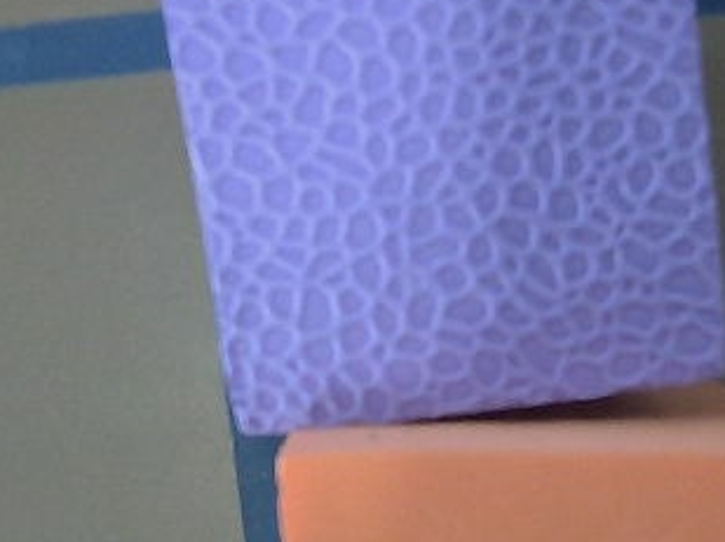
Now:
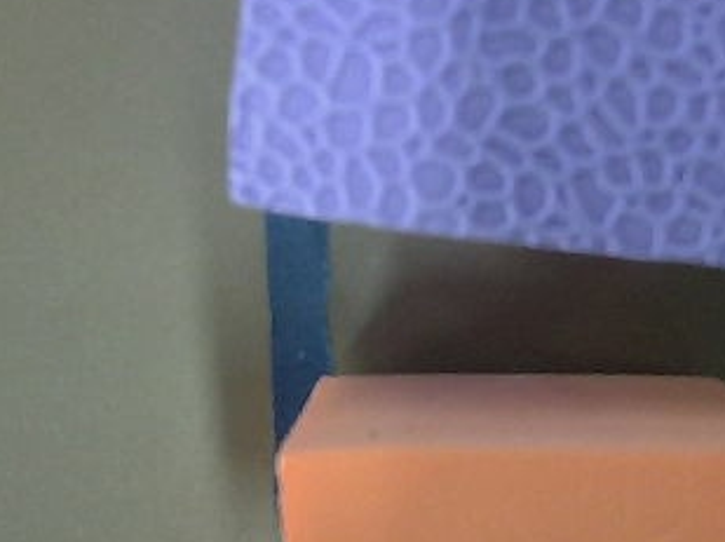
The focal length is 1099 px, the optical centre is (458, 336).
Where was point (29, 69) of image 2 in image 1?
[1, 239]
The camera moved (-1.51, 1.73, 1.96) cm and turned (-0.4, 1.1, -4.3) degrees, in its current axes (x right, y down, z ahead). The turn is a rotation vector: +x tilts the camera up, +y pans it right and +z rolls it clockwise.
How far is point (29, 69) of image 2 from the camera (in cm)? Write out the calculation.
In image 1: (1, 239)
Lens distortion: small
With the camera's turn undone = (1, 239) rotated by (0.4, -1.1, 4.3) degrees = (-15, 195)
Shift in y = 195 - 69 = 126 px
Pixels from centre = 195 - 336 = -141 px
Depth = (focal length * move down - pixels from centre * move ahead) / shift = (1099 * 1.73 - (-141) * 1.96) / 126 = (1901.27 - (-276.36)) / 126 = 2177.63 / 126 = 17.3 cm
